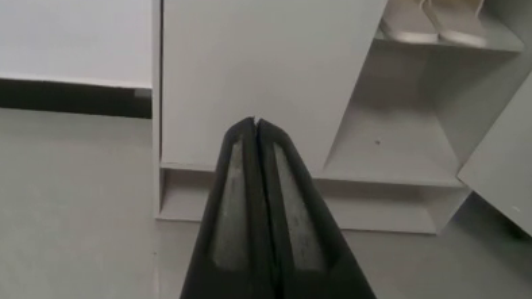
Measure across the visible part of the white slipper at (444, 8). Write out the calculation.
Real size ≈ 8.8 cm
Edge pixels: (424, 8), (481, 8)
Size in the image = 481 - 424 = 57 px
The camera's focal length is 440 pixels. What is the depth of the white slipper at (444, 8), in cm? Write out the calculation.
Distance from the camera = focal length × real size / size in the image = 440 × 8.8 / 57 = 67.9 cm
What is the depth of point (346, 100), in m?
0.608
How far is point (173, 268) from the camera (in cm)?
74.3
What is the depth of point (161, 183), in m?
0.730
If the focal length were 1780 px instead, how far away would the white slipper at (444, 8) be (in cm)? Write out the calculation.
Distance from the camera = focal length × real size / size in the image = 1780 × 8.8 / 57 = 274.8 cm
